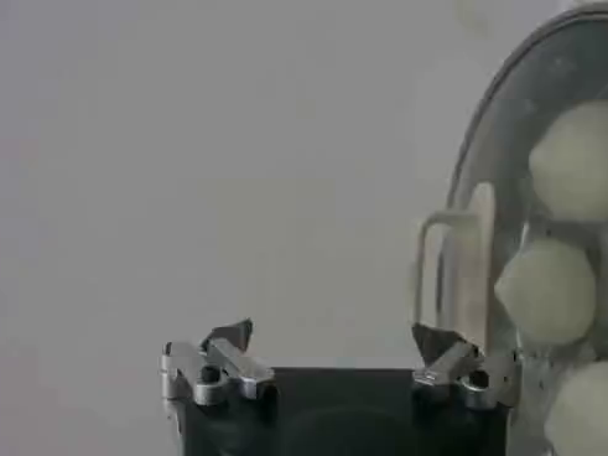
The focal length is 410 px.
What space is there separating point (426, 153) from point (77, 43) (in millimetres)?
498

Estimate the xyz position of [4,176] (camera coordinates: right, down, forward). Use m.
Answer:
(-0.383, -0.066, 0.527)

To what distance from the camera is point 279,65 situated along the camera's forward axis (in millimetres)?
568

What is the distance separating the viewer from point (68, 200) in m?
0.526

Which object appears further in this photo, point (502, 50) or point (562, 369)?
point (502, 50)

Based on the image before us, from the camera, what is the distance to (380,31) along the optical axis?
0.570m

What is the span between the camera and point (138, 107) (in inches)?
22.01

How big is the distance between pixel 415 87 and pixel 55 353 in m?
0.580

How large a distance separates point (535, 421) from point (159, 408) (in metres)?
0.416

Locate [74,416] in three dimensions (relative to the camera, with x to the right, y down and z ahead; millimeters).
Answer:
(-277, 228, 496)

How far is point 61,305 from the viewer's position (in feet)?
1.665

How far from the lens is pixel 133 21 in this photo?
22.45 inches

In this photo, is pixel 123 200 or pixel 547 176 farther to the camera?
pixel 123 200

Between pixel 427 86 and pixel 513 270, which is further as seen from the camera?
pixel 427 86

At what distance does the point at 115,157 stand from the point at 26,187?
0.114 metres

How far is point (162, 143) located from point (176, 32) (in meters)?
0.159

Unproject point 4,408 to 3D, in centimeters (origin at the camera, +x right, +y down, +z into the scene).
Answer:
(-35.6, 21.4, 49.0)

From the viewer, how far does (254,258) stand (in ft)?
1.776

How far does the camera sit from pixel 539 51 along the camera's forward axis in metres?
0.261

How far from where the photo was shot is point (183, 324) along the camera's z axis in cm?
51.9

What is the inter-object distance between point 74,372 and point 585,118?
57.5 cm
